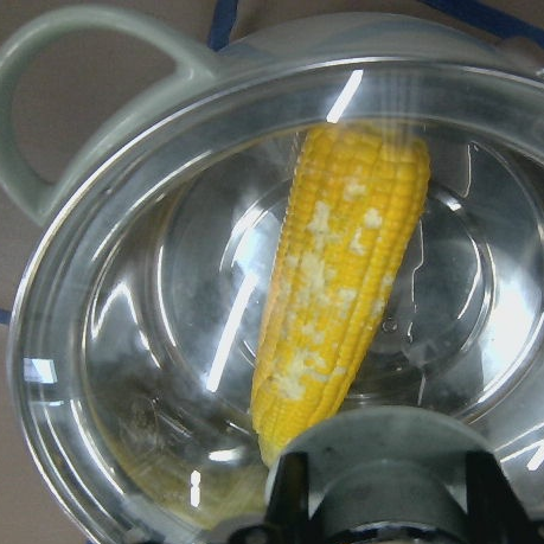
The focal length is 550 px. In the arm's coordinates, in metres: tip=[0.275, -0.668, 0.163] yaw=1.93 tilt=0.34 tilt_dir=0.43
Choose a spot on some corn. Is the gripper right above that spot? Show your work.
Corn: pixel (360, 178)
Going straight down, the gripper lands at: (370, 348)
Error right in the picture ≈ -0.004 m
Error up in the picture ≈ 0.074 m
Picture right, in the arm's axes = (cos(yaw), sin(yaw)) = (cos(1.93), sin(1.93)) = (-0.352, 0.936)
Picture up, in the arm's axes = (-sin(yaw), cos(yaw)) = (-0.936, -0.352)
Move = error right * picture right + error up * picture up = -0.004 * (-0.352, 0.936) + 0.074 * (-0.936, -0.352) = (-0.068, -0.030) m
Goal = tip + move = (0.275, -0.668) + (-0.068, -0.030) = (0.207, -0.698) m
Length of the move = sqrt((-0.068)^2 + (-0.030)^2) = 0.074 m
Lined up (within 0.02 m)? 0.074 >= 0.02, so no
